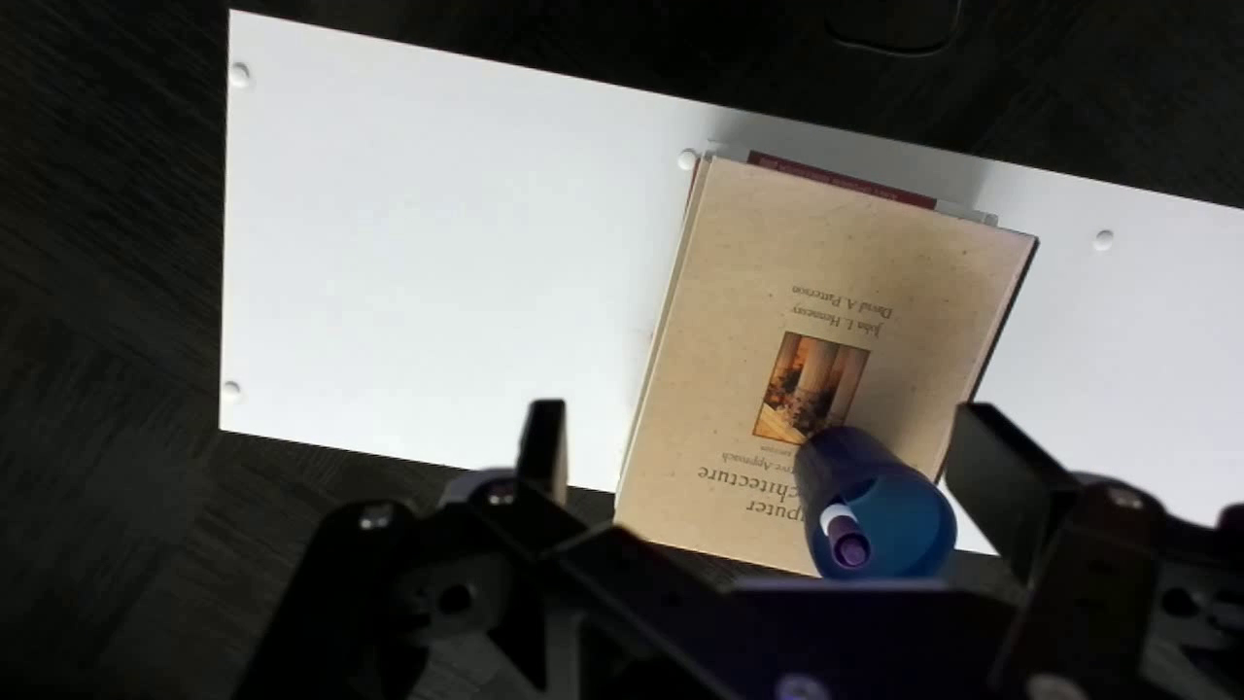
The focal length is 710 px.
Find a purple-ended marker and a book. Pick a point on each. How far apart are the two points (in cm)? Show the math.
Purple-ended marker: pixel (840, 526), depth ~ 33.6 cm
Book: pixel (840, 295), depth ~ 41.2 cm
Gap in the image plane ~ 11.7 cm
Depth gap = 41.2 - 33.6 = 7.6 cm
Straight-line distance = sqrt(gap in the image plane**2 + depth gap**2) = sqrt(11.7**2 + 7.6**2) = 14.0 cm
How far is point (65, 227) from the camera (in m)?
1.119
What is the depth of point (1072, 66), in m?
1.035
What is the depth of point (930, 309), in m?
0.414
